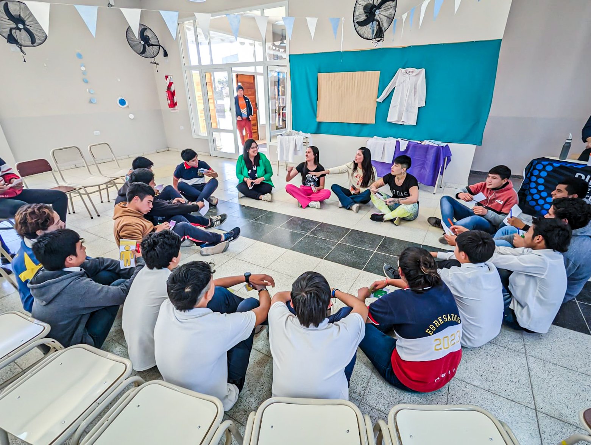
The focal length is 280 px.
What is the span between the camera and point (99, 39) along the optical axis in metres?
6.11

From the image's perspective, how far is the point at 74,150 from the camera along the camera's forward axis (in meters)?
6.08

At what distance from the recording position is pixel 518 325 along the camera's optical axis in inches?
74.0

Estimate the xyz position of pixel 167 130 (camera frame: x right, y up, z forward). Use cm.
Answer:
(-358, 257, 783)

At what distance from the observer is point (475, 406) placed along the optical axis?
975 mm

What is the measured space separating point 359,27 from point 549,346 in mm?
4268

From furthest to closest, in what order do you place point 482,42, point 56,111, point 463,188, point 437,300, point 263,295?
point 56,111 → point 463,188 → point 482,42 → point 263,295 → point 437,300

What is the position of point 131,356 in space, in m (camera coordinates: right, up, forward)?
(-0.92, -0.75, 1.57)

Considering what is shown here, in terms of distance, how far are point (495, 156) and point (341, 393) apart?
19.8 feet

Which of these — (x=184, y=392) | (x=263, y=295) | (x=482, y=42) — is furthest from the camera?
(x=482, y=42)

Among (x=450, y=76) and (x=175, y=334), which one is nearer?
(x=175, y=334)

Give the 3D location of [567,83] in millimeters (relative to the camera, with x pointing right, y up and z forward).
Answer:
(4475, 2288, 4598)

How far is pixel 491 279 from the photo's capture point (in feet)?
5.12

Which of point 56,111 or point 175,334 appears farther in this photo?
point 56,111

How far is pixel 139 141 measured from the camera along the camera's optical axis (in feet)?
24.1

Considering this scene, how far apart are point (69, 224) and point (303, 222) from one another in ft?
10.1

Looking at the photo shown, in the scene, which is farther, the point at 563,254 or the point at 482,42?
the point at 482,42

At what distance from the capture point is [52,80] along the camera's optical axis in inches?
221

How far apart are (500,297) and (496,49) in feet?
13.1

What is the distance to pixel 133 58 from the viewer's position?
677 cm

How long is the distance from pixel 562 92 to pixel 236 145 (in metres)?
6.32

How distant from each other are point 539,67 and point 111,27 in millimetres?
8552

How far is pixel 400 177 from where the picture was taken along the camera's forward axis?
345 cm
